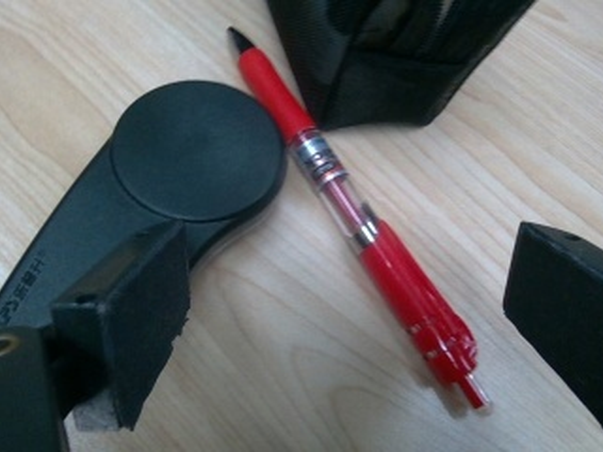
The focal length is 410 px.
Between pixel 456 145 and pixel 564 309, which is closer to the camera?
pixel 564 309

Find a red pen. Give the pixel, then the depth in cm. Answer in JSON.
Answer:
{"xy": [351, 217], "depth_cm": 12.4}

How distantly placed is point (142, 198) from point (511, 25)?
0.11 meters

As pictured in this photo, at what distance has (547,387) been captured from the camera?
0.12 m

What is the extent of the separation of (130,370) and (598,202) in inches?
6.85

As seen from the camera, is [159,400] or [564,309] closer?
[564,309]

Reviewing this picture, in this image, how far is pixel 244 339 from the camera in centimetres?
11.0

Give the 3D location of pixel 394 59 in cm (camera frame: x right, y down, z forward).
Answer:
(2.7, -4.8, 11.8)

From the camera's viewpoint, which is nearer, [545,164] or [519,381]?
[519,381]

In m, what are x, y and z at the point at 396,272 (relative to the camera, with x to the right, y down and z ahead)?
(0.027, 0.013, 0.118)

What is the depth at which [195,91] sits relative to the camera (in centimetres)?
11.2

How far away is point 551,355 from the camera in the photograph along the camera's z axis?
82 mm

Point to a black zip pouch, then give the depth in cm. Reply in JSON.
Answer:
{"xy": [398, 57], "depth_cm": 11.8}

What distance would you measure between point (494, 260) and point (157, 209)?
0.353 ft

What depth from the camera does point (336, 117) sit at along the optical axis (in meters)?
0.14

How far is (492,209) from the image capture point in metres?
0.15

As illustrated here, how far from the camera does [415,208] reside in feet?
0.46

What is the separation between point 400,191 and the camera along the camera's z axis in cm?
14.2

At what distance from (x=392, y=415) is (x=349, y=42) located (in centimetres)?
10.1
